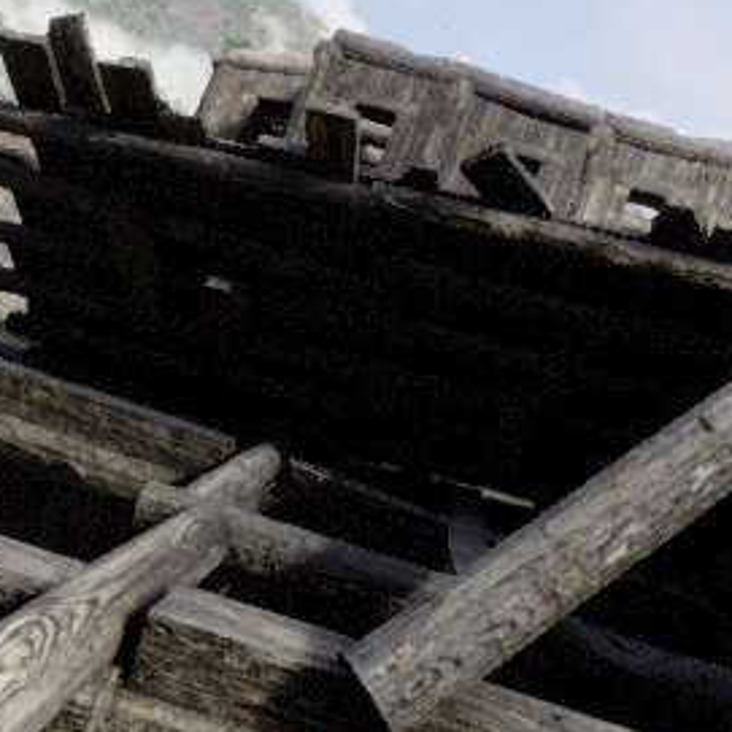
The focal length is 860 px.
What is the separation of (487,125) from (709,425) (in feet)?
31.7

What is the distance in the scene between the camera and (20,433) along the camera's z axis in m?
8.15

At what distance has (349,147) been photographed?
6186 millimetres

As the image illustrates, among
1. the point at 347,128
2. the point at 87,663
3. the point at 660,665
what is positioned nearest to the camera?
the point at 87,663

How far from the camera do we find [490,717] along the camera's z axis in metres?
3.98

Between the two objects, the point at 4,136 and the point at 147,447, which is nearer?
the point at 147,447

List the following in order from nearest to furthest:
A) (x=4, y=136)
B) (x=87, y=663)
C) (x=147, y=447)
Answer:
(x=87, y=663) < (x=147, y=447) < (x=4, y=136)

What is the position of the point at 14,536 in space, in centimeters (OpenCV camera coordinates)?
(-432, 208, 1110)

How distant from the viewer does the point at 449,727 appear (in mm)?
3917

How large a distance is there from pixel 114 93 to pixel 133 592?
386 centimetres

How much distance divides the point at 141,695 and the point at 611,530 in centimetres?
232

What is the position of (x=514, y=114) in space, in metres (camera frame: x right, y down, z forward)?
(2.34, -3.93, 13.16)

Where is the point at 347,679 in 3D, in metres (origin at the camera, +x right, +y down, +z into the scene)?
(-0.07, 1.40, 3.96)

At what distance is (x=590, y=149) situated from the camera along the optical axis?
1297 cm

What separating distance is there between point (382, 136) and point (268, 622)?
14.5 meters

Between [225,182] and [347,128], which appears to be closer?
[347,128]

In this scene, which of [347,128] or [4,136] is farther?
[4,136]

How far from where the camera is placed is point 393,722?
12.2 feet

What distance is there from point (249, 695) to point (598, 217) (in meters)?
10.5

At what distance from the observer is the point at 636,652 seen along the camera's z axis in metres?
5.64

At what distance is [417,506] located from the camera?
816 cm

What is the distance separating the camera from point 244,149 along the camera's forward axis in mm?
6606

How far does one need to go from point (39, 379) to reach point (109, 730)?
187 inches
